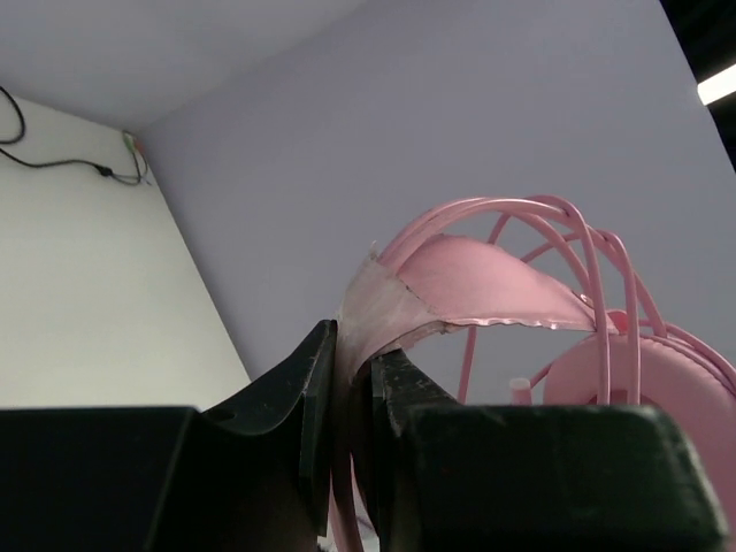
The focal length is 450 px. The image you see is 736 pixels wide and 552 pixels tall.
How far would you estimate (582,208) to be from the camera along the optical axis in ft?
2.496

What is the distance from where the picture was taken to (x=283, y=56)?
819mm

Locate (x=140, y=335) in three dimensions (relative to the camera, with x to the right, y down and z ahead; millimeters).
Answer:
(-332, 76, 644)

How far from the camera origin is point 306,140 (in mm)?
833

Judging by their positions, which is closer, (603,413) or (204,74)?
(603,413)

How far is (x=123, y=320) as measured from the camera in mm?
625

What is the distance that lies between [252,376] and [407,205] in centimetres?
45.7

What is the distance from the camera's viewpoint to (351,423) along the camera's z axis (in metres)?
0.112

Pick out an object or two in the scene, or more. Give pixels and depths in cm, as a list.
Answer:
- earcup (650, 385): 20.0 cm

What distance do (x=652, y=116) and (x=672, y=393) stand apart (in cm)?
69.9

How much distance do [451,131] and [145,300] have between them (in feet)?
1.886

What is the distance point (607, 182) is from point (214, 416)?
0.817 m

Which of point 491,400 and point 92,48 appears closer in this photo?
point 92,48

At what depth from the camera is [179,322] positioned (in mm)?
745

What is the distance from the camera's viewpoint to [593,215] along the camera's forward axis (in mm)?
758

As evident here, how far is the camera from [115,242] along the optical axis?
2.227 ft

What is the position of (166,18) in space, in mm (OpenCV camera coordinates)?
(-284, -364, 615)

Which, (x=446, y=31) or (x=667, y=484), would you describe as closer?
(x=667, y=484)
